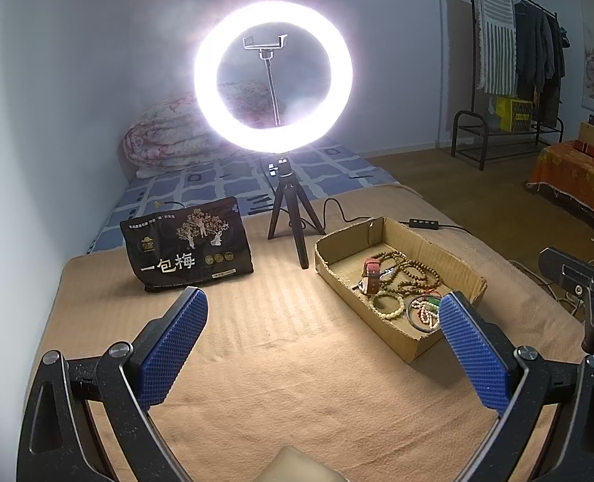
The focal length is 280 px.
(1) Check whether the camera can see a small tripod.
Solution: Yep.
(2) how much farther is the spot at pixel column 349, row 31 compared to the spot at pixel column 130, row 236
Use mm. Roughly is fine. Leave out the unit.
Solution: 953
(3) Does this frame include the black snack bag?
Solution: Yep.
(4) Let me know the depth of the shallow cardboard box. Use mm. Roughly is fine. Leave out the unit. If something is missing from the image, reply NOT_FOUND.
Solution: 393
(5) I'm trying to figure out if the spot at pixel column 332, row 429 or the spot at pixel column 309, row 179 is closer to the camera. Which?
Solution: spot at pixel column 332, row 429
